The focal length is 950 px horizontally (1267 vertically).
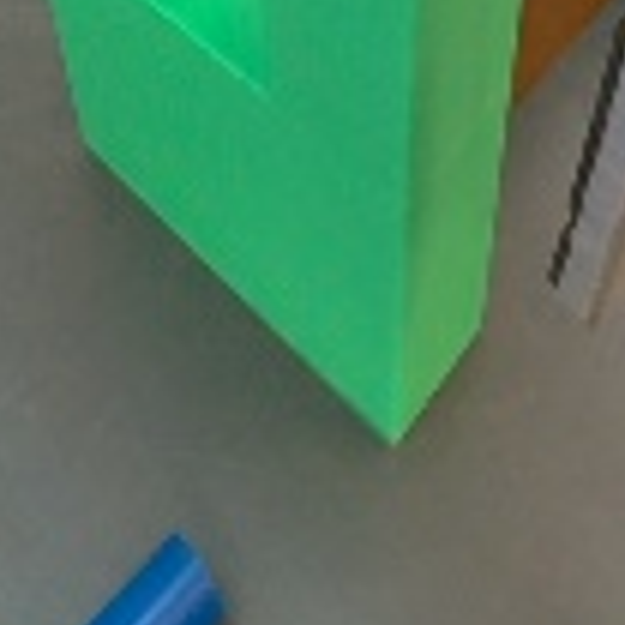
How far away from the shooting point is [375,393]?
0.597ft

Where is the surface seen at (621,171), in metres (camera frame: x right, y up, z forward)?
(0.040, 0.014, 0.120)

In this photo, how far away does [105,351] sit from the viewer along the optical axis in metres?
0.205

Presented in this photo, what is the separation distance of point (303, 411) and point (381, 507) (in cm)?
2.3

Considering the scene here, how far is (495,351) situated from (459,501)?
0.093ft

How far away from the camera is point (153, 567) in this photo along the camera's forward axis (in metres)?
0.163

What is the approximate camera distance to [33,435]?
0.642ft

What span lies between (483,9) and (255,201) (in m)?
0.059

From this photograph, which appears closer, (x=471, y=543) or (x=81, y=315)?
(x=471, y=543)

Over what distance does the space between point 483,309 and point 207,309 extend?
0.199ft

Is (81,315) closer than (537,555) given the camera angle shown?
No

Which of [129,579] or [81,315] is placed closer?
[129,579]

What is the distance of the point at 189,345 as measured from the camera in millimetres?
204

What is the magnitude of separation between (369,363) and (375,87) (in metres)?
0.055

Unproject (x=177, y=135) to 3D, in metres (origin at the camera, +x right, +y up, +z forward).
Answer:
(-0.027, 0.027, 0.190)

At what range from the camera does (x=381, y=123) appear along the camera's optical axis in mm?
136

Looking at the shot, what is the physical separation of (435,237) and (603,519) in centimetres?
5.8

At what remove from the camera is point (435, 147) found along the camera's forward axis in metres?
0.142

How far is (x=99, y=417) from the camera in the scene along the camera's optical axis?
197mm

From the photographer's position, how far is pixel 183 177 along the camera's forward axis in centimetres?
19.8

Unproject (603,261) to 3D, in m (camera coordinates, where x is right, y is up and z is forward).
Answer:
(0.040, 0.005, 0.130)
